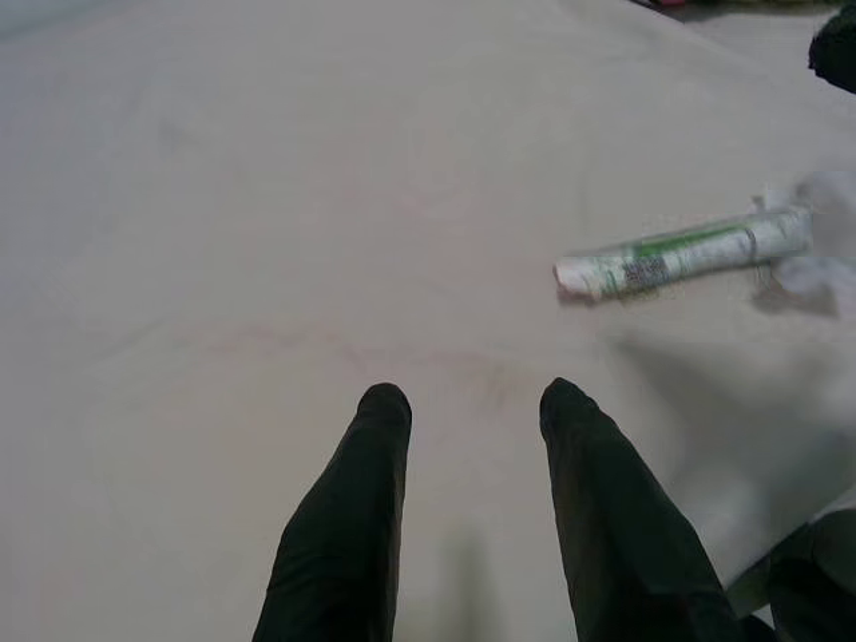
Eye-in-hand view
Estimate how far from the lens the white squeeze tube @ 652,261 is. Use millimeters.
304 millimeters.
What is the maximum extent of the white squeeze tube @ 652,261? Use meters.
0.15 meters.
